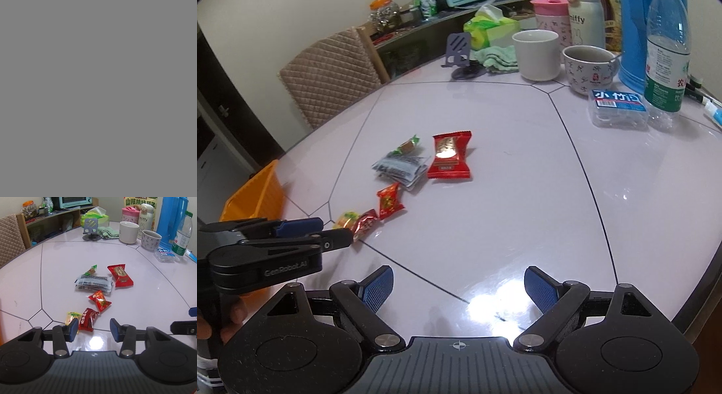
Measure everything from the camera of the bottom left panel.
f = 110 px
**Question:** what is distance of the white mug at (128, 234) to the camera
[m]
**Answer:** The white mug at (128, 234) has a depth from the camera of 0.40m.

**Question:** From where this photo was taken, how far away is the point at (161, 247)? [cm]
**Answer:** Measured from the camera, the point at (161, 247) is 46cm away.

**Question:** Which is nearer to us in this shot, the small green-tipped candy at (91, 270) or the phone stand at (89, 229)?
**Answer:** Looking at the small green-tipped candy at (91, 270) and the phone stand at (89, 229), the camera sits closer to the small green-tipped candy.

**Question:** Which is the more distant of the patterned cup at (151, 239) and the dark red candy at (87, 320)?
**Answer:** Of the patterned cup at (151, 239) and the dark red candy at (87, 320), the one farther from the camera is the patterned cup.

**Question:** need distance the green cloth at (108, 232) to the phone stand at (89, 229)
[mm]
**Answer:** From the green cloth at (108, 232) to the phone stand at (89, 229) it is 87mm.

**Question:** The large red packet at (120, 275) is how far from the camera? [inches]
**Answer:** The camera sees the large red packet at (120, 275) at a depth of 11in.

